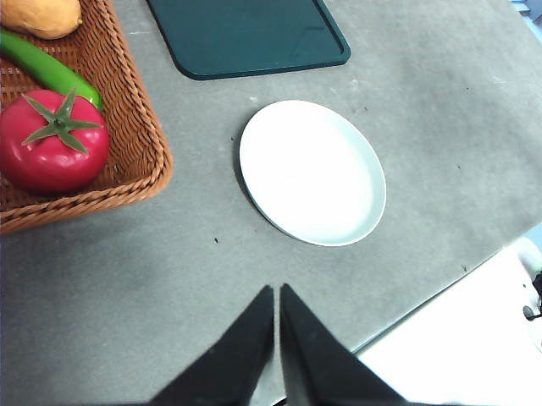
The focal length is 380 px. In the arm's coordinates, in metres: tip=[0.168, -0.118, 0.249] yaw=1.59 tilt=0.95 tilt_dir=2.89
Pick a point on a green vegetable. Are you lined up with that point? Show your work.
Green vegetable: at (51, 69)
Going straight down, the gripper lands at: (177, 379)
Gap right in the picture ≈ -0.147 m
Gap up in the picture ≈ 0.233 m
Picture right, in the arm's axes = (cos(yaw), sin(yaw)) = (cos(1.59), sin(1.59)) = (-0.019, 1.000)
Picture up, in the arm's axes = (-sin(yaw), cos(yaw)) = (-1.000, -0.019)
Move = gap right · picture right + gap up · picture up = -0.147 · (-0.019, 1.000) + 0.233 · (-1.000, -0.019) = (-0.230, -0.151) m
Target = tip + move = (0.168, -0.118) + (-0.230, -0.151) = (-0.062, -0.269) m
Distance to move = √((-0.230)² + (-0.151)²) = 0.275 m
Lined up (within 0.02 m)? 0.275 ≥ 0.02, so no
